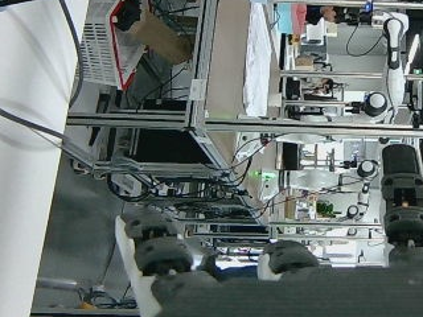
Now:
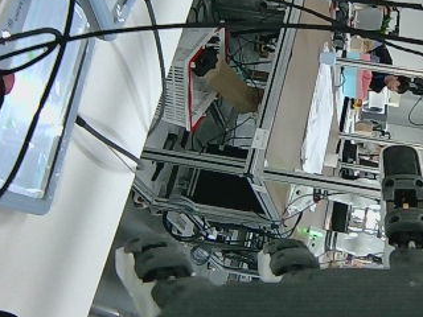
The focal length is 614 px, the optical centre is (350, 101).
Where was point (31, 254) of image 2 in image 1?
out of view
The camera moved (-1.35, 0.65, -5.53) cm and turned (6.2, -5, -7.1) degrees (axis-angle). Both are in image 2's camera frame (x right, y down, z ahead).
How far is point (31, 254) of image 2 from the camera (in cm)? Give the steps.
Match in image 1: out of view, so can't triangulate
Depth ≈ 76.7 cm
